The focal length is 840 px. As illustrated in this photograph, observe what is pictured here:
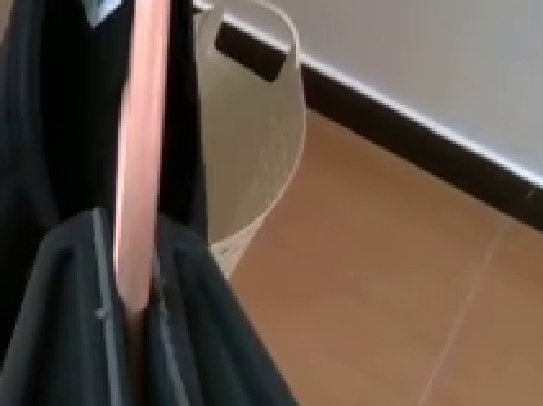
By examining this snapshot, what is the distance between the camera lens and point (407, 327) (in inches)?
57.55

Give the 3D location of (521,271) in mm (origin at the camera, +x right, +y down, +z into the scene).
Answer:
(419, 124, 1587)

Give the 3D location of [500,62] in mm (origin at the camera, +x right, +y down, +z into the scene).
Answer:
(350, -220, 1482)

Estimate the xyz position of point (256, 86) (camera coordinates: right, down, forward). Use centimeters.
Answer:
(-3.0, -17.4, 129.4)

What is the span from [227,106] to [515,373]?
25.16 inches

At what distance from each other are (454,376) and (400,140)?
1.502 feet

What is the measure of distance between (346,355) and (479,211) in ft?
1.377

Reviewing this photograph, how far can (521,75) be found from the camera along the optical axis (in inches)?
58.28

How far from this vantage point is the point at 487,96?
5.009ft

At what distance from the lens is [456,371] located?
143.3 cm

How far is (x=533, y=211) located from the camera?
1624 millimetres

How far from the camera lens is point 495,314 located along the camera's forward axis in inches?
59.77

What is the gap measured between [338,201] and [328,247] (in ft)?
0.352

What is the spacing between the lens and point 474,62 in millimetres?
1501

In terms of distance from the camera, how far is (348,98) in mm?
1638

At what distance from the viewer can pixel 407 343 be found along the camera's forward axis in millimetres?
1441

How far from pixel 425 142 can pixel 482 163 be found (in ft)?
0.334
